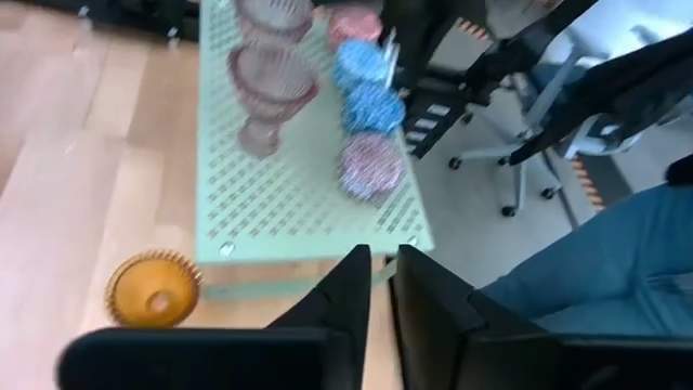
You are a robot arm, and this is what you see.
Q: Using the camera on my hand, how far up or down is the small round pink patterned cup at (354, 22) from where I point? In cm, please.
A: In the gripper's frame, the small round pink patterned cup at (354, 22)'s up/down displacement from the approach line is 11.0 cm up.
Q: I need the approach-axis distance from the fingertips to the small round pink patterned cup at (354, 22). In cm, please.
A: The axial distance from the jaws to the small round pink patterned cup at (354, 22) is 35.9 cm.
